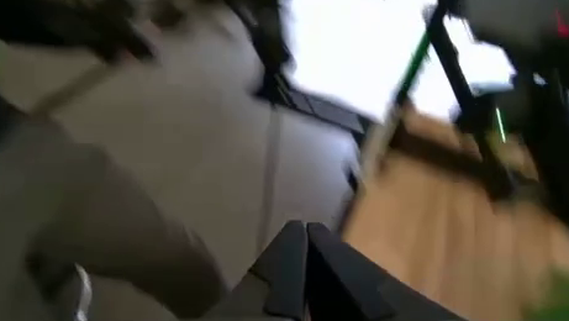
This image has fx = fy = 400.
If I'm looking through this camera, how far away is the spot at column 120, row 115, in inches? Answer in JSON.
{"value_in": 74}
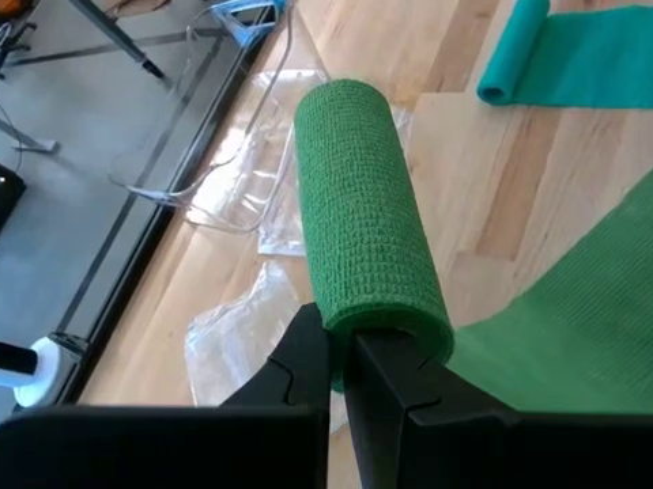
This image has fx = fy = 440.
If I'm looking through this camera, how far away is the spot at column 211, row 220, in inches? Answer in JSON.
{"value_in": 21}
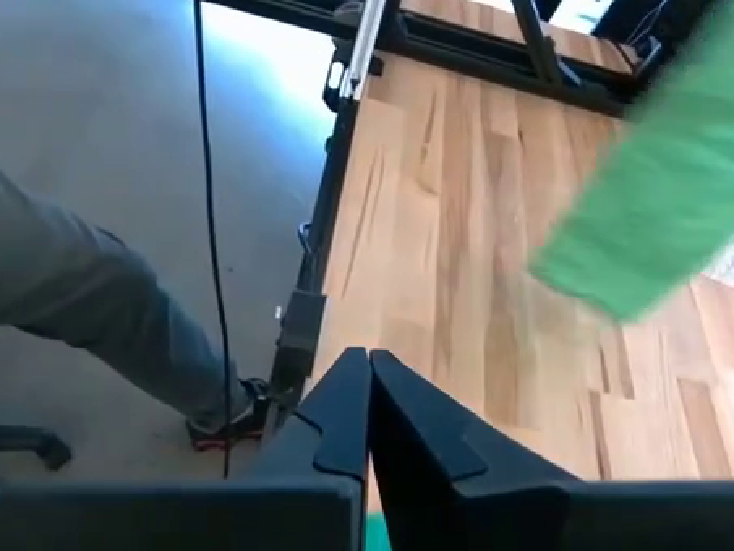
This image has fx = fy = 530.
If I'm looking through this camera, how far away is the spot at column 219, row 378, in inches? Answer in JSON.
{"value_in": 35}
